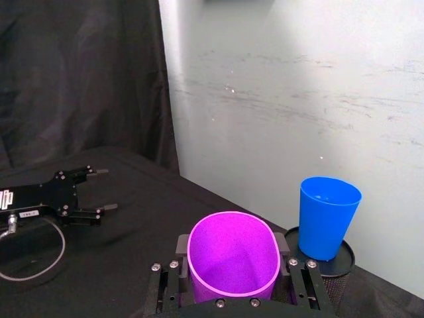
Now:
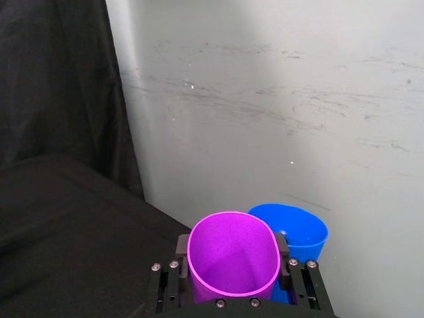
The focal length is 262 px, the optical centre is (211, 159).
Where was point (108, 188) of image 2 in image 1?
[165, 173]
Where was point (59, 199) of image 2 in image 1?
[126, 179]
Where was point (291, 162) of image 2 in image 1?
[321, 157]
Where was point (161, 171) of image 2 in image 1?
[198, 166]
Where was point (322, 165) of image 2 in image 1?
[349, 160]
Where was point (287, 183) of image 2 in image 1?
[316, 175]
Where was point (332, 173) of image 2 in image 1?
[358, 166]
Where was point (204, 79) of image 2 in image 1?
[244, 84]
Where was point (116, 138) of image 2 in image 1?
[160, 134]
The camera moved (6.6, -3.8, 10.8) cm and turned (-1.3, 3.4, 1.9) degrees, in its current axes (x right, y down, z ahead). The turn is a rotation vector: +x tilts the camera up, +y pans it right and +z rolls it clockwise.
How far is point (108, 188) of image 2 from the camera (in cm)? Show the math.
In image 1: (165, 173)
Lens distortion: small
Corrected for the turn = (165, 173) rotated by (1.3, -3.4, -1.9) degrees = (149, 169)
Disparity in x = 149 - 108 = 41 px
Pixels from centre = 149 - 211 = -62 px
Depth = (focal length * move right - pixels from centre * move ahead) / disparity = (262 * 6.6 - (-62) * 10.8) / 41 = (1729.2 - (-669.6)) / 41 = 2398.8 / 41 = 58.5 cm
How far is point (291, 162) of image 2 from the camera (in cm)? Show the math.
In image 1: (321, 157)
Lens distortion: small
Corrected for the turn = (321, 157) rotated by (1.3, -3.4, -1.9) degrees = (303, 148)
Disparity in y = 148 - 162 = -14 px
Pixels from centre = 148 - 159 = -11 px
Depth = (focal length * move down - pixels from centre * move ahead) / disparity = (262 * (-3.8) - (-11) * 10.8) / (-14) = (-995.6 - (-118.8)) / (-14) = -876.8 / (-14) = 62.6 cm
